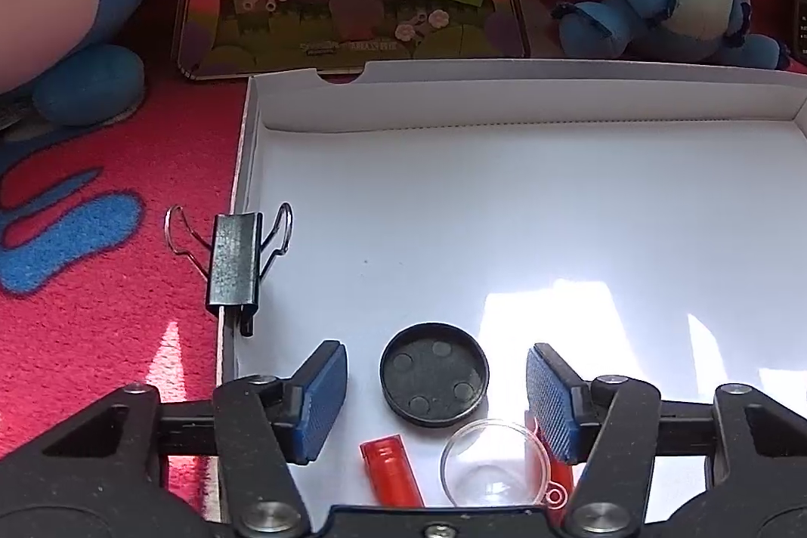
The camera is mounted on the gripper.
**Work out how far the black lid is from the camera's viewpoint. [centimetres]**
16.8

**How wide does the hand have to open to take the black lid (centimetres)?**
3.4

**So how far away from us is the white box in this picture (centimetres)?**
24.9

